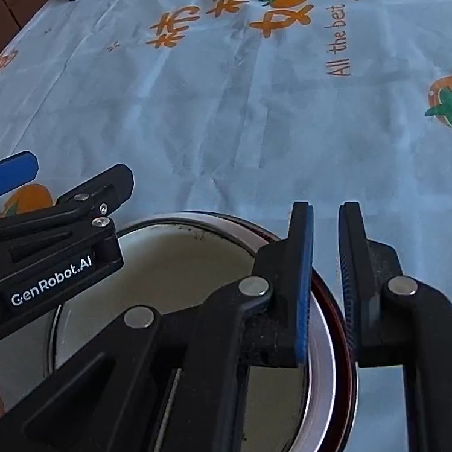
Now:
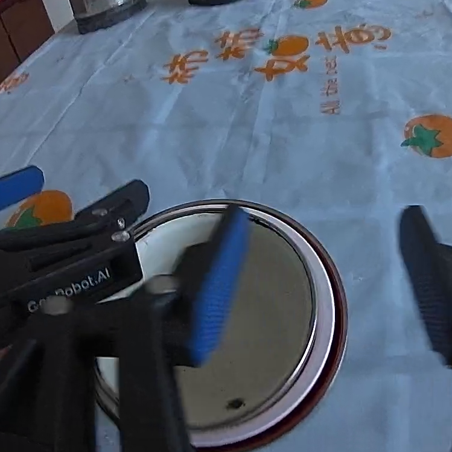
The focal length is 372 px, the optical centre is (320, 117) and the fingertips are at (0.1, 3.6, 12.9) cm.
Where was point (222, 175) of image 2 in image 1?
[213, 158]
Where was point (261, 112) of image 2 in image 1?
[257, 77]
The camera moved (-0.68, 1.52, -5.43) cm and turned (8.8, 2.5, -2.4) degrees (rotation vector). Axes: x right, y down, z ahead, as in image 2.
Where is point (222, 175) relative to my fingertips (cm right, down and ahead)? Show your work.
Match in image 1: (213, 158)
Lens distortion: small
With the camera's turn undone = (213, 158) rotated by (-8.8, -2.5, 2.4) degrees = (189, 213)
Shift in y = 213 - 175 = 38 px
Pixels from centre = 213 - 117 = 96 px
Depth = (focal length × move down - pixels from centre × move ahead) / shift = (372 × 1.52 - 96 × (-5.43)) / 38 = (565.44 - (-521.28)) / 38 = 1086.72 / 38 = 28.6 cm
Right of the camera ≈ -7.8 cm
Down from the camera ≈ 4.6 cm
Offset = (right, down, depth) - fingertips = (-7.8, 4.6, 28.6) - (0.1, 3.6, 12.9) = (-7.9, 1.0, 15.7) cm
Between the fingers? no
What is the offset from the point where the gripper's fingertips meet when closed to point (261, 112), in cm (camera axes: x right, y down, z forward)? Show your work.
Match in image 1: (257, 77)
Lens distortion: small
With the camera's turn undone = (257, 77) rotated by (-8.8, -2.5, 2.4) degrees = (241, 131)
Shift in x = 241 - 261 = -20 px
Pixels from centre = 241 - 320 = -79 px
Depth = (focal length × move right - pixels from centre × move ahead) / shift = (372 × (-0.68) - (-79) × (-5.43)) / (-20) = (-252.96 - 428.97) / (-20) = -681.93 / (-20) = 34.1 cm
Right of the camera = (x - centre x) × depth / focal length = (261 - 320) × 34.1 / 372 = -5.4 cm
Down from the camera = (y - centre y) × depth / focal length = (112 - 117) × 34.1 / 372 = -0.5 cm
Offset = (right, down, depth) - fingertips = (-5.4, -0.5, 34.1) - (0.1, 3.6, 12.9) = (-5.5, -4.1, 21.2) cm
Between the fingers? no
